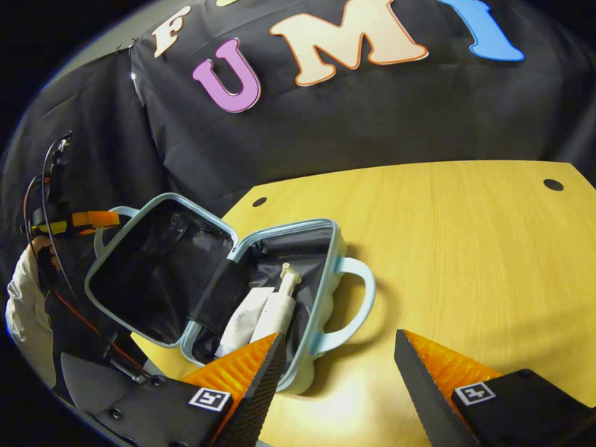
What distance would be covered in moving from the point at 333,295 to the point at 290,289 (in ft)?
0.242

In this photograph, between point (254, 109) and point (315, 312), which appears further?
point (254, 109)

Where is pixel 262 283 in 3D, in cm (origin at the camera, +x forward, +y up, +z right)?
(44.3, -13.0, -7.2)

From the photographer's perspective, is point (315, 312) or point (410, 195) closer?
point (315, 312)

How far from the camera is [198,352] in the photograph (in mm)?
329

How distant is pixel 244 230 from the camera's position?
69.6 cm

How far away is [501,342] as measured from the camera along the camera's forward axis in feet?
0.569

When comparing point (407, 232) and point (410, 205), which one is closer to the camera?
point (407, 232)

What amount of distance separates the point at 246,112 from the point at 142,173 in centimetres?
54.0

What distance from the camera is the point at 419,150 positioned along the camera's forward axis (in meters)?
0.597

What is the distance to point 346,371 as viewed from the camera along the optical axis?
251mm

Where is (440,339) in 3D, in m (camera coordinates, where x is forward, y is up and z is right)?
(0.227, -0.170, 0.180)

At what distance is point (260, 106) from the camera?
704 mm

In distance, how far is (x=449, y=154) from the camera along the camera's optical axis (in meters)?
0.558

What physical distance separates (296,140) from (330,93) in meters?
0.215

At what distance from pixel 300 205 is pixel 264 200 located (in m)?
0.185

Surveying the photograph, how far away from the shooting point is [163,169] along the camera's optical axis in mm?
978
